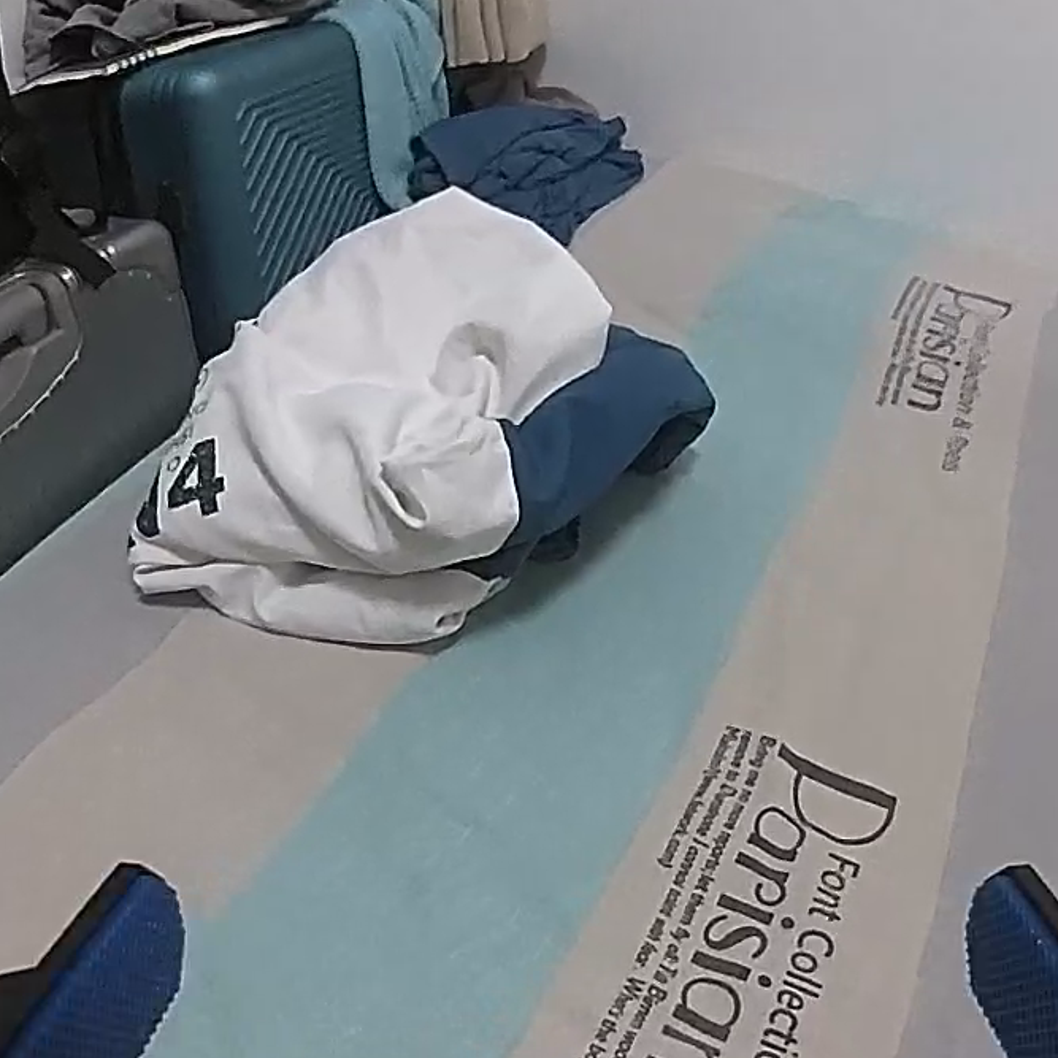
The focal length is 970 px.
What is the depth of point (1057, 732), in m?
0.536
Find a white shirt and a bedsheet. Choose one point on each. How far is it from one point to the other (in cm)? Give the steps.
White shirt: at (386, 432), depth ≈ 52.1 cm
Bedsheet: at (717, 686), depth ≈ 55.9 cm
Gap across the image ≈ 23.5 cm
Depth gap = 55.9 − 52.1 = 3.8 cm
Straight-line distance = √(gap across the image² + depth gap²) = √(23.5² + 3.8²) = 23.8 cm
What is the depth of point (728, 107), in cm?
100.8
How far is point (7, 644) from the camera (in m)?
0.561
